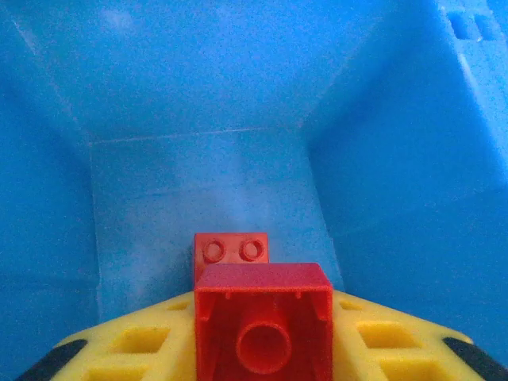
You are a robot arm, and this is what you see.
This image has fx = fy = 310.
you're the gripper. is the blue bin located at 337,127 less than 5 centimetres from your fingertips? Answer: No.
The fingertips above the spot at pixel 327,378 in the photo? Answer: Yes.
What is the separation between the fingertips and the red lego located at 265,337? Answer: 16 millimetres.
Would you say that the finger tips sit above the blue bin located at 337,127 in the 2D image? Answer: No.
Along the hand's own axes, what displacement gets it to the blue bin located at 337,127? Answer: 39 millimetres right, then 32 millimetres up, then 91 millimetres forward.
